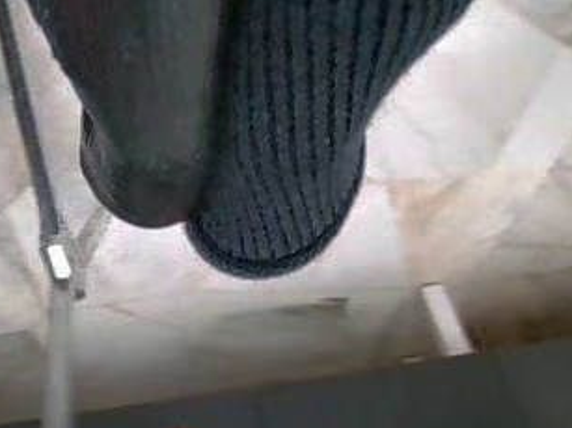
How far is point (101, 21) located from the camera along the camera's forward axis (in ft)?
0.272

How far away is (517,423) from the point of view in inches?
36.75

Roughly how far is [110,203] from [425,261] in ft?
3.569

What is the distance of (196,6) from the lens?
82mm

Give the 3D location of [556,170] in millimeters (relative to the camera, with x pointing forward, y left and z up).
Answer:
(1087, -367, 59)

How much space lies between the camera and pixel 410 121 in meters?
0.961

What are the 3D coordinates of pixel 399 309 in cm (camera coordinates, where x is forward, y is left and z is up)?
(122.1, -17.8, -15.4)

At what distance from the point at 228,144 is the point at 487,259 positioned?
3.770 ft

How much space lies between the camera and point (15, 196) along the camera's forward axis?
2.922 feet

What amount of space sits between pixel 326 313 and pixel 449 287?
0.647 ft

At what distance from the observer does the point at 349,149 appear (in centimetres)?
7.9

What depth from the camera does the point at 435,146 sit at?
998 mm

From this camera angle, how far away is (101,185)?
0.295 feet

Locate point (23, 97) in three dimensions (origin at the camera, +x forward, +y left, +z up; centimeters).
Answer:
(65.1, 23.6, 10.5)

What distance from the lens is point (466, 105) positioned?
3.173 feet
